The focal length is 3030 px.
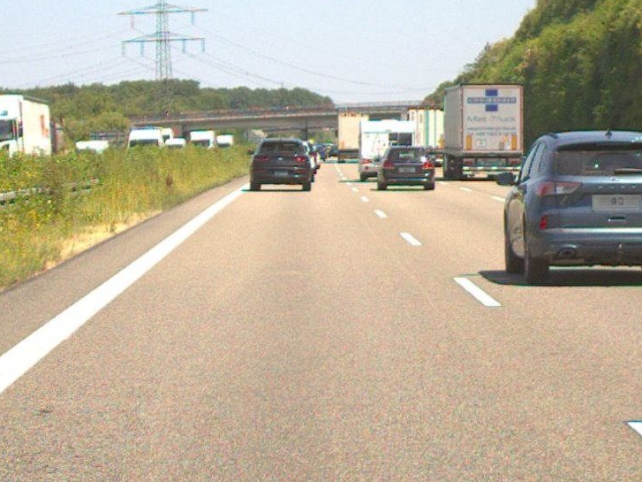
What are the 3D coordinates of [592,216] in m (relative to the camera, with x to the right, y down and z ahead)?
(2.76, -0.25, 30.80)

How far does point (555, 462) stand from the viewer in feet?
47.5

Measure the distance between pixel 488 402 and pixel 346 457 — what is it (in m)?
3.30

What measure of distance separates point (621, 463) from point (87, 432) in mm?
3042

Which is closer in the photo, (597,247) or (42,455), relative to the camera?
(42,455)

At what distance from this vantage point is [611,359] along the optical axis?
2094 centimetres

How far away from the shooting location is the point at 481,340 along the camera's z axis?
23.1 metres

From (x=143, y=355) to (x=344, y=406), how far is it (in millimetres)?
4326

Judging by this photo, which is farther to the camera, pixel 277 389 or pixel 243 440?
pixel 277 389

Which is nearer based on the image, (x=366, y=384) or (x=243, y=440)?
(x=243, y=440)

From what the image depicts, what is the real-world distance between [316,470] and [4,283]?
1561cm

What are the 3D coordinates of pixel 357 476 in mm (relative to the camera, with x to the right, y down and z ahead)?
(168, 1068, 13900)

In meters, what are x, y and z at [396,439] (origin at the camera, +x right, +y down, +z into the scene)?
(0.39, 1.01, 15.55)

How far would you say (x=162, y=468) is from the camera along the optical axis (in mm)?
14360

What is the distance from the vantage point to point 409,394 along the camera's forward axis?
60.0 feet

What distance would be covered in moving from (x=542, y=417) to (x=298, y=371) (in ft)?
11.3

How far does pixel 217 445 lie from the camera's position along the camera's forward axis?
15357 millimetres

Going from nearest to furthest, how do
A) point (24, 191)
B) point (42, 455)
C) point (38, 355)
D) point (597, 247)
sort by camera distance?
1. point (42, 455)
2. point (38, 355)
3. point (597, 247)
4. point (24, 191)

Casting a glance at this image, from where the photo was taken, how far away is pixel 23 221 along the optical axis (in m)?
39.7

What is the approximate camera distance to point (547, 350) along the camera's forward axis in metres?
22.0

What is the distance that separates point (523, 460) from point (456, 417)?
7.43 feet

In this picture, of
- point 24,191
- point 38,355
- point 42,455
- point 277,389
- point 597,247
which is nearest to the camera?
point 42,455

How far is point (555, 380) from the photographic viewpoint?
1941cm
